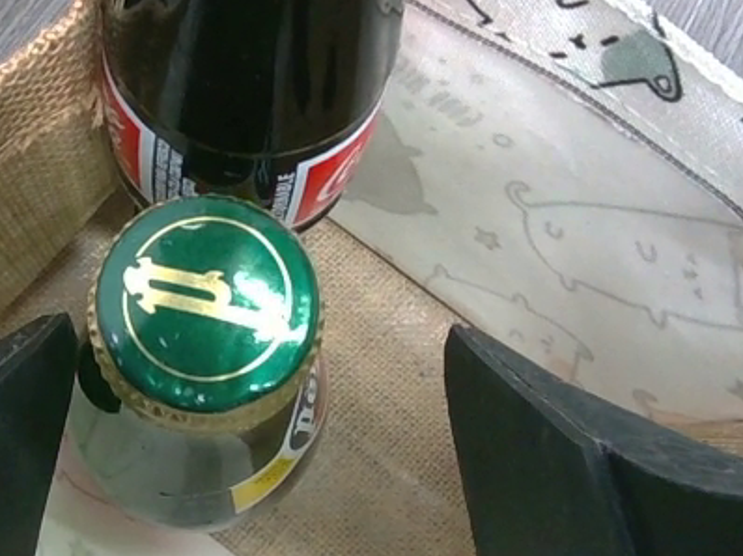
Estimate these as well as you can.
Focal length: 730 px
How distant is the bottle cap near (204, 323) from the gripper fingertips? Answer in m. Format: JSON
Answer: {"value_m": 0.037}
